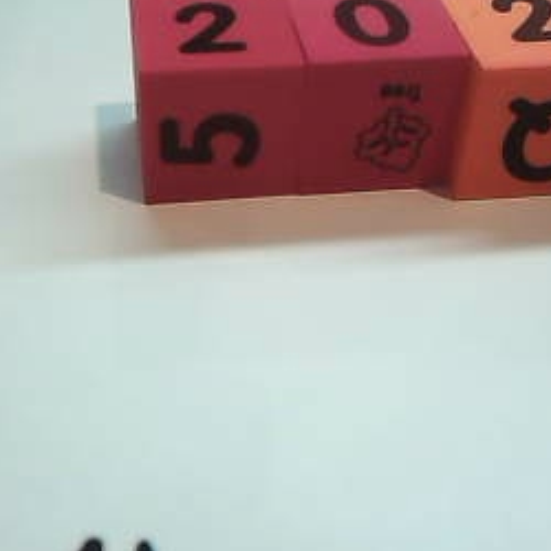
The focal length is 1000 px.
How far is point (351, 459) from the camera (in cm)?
24.6
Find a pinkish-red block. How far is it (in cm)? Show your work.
Position in the image: (221, 65)
Edge pixels: (138, 98), (301, 87)
Size in pixels = √((301 - 138)² + (98 - 87)²) = 163 px
Actual size ≈ 4.9 cm
Distance = focal length · actual size / size in pixels = 1000 · 4.9 / 163 = 30.1 cm
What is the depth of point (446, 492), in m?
0.24
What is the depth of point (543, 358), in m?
0.27
